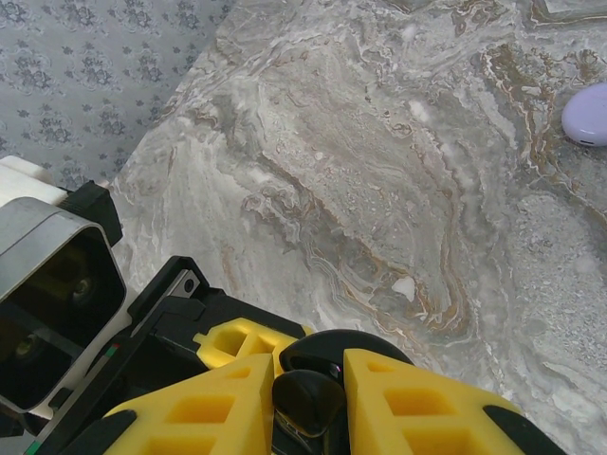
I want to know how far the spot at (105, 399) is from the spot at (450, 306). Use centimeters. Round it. That's roughly 25 centimeters.
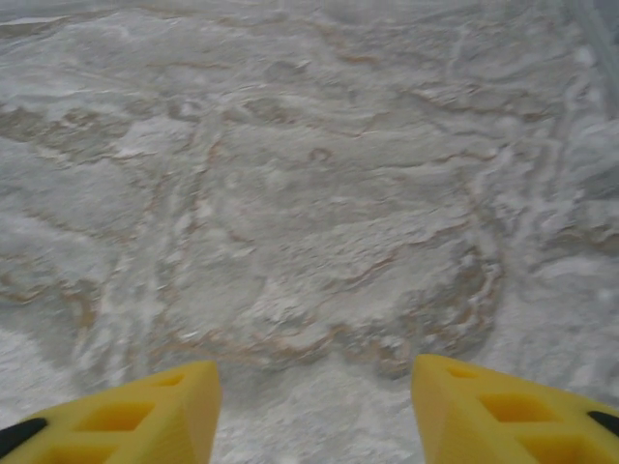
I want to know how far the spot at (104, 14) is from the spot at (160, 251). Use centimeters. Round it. That's roughly 21 centimeters.
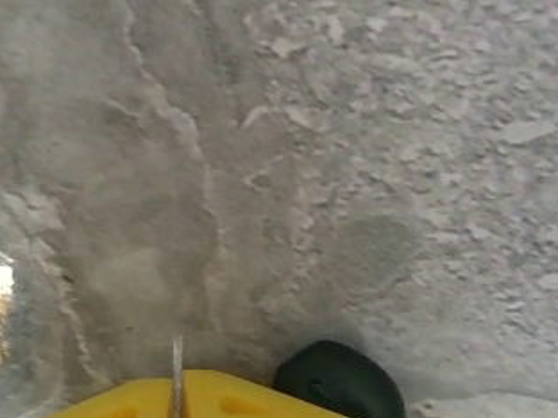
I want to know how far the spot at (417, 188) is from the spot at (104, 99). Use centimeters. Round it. That's roughly 4 centimeters.
